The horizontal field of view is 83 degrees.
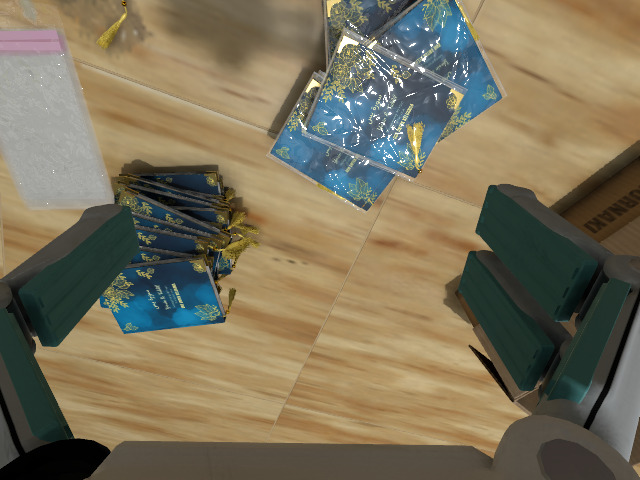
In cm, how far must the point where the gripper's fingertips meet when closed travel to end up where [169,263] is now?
38.3

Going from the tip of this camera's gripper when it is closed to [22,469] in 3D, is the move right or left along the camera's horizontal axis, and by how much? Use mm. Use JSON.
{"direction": "left", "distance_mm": 34}

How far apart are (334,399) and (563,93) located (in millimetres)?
745

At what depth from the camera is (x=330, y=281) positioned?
2.245 feet

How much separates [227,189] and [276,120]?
0.14 metres

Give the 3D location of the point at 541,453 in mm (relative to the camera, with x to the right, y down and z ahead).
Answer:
(25, 24, 40)

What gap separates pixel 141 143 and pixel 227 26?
8.51 inches

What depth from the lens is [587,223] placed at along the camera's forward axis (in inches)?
22.31

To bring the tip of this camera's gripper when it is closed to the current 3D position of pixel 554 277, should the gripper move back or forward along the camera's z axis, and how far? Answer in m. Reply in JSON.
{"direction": "back", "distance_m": 0.042}

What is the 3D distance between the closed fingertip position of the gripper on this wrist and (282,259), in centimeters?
53.4

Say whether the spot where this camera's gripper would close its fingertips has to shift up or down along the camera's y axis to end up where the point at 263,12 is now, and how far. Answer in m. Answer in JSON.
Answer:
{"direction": "up", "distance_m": 0.296}

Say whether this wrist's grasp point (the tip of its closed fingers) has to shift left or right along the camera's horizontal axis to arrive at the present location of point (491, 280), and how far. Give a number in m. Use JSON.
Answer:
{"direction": "right", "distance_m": 0.061}

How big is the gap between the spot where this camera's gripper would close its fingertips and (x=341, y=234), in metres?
0.51

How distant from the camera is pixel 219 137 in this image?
0.55 meters

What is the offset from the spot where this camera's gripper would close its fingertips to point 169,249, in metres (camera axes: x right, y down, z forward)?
(-0.196, 0.015, 0.352)

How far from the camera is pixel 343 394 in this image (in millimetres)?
843

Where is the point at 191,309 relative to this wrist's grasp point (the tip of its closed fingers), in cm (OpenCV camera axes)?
(-17.3, 9.8, 36.9)

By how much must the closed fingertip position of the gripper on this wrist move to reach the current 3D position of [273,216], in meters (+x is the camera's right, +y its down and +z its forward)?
(-0.075, -0.038, 0.486)

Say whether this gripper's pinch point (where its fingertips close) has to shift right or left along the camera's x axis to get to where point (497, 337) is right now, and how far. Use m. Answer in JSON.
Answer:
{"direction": "right", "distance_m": 0.061}

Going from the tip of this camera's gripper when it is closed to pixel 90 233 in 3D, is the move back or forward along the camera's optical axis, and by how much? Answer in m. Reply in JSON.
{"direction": "back", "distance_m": 0.025}
